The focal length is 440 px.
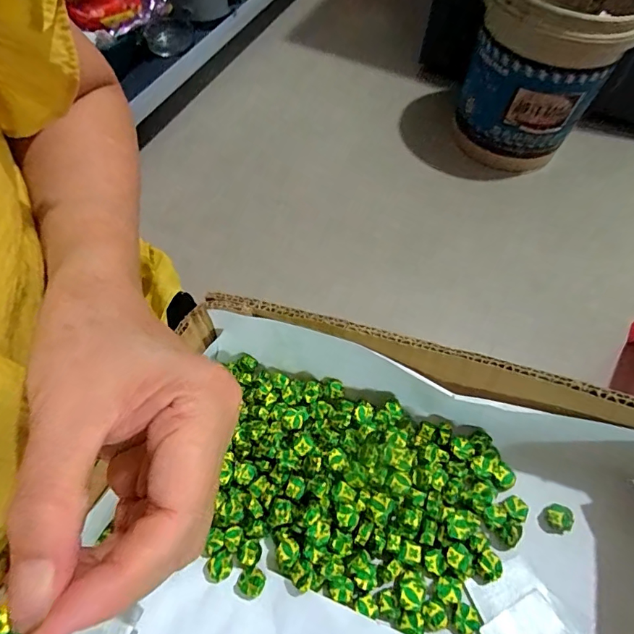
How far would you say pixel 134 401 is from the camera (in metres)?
0.14

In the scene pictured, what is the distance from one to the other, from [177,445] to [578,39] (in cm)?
84.1

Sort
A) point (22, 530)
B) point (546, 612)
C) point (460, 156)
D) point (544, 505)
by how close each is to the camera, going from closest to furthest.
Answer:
point (22, 530) < point (546, 612) < point (544, 505) < point (460, 156)

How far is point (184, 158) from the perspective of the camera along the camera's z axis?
3.347 ft

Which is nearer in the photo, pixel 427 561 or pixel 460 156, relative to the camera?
pixel 427 561

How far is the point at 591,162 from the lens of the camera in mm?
913

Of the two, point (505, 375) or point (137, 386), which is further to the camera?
point (505, 375)

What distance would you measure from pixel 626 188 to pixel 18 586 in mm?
1127

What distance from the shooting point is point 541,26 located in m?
0.67

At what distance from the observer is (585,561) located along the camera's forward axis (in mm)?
225

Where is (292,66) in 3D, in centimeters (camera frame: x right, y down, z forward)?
(-6.4, -63.5, 107.1)

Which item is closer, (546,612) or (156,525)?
(156,525)

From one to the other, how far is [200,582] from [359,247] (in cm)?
81.1

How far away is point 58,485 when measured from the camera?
0.12 metres

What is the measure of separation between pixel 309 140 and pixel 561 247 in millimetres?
594

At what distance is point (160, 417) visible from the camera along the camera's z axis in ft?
0.47

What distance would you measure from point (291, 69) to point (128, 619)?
3.761 ft

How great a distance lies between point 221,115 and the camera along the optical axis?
3.272 ft

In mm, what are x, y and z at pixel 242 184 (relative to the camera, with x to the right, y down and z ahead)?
(-176, -312, 1004)

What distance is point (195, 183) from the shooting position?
102.5 centimetres

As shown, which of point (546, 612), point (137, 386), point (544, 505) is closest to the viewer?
point (137, 386)

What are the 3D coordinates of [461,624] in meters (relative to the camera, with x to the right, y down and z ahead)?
(0.067, 0.143, 0.211)

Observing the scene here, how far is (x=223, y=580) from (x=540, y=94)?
875 mm
